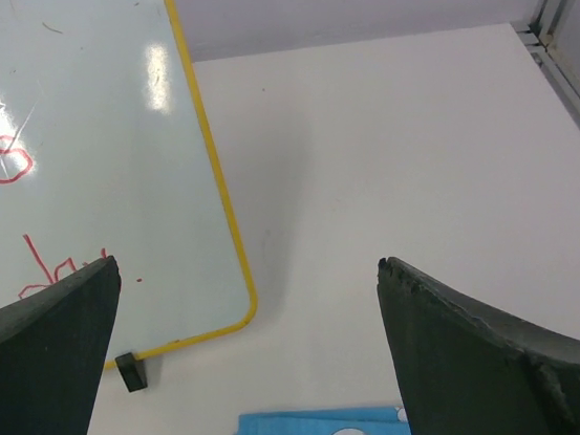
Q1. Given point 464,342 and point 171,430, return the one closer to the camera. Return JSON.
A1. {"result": "point 464,342"}

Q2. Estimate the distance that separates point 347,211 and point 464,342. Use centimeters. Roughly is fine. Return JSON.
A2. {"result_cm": 36}

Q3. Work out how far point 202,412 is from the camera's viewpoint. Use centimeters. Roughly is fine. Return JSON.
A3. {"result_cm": 34}

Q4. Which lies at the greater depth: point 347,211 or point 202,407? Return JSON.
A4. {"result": "point 347,211"}

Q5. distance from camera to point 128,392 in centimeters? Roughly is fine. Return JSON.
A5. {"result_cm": 35}

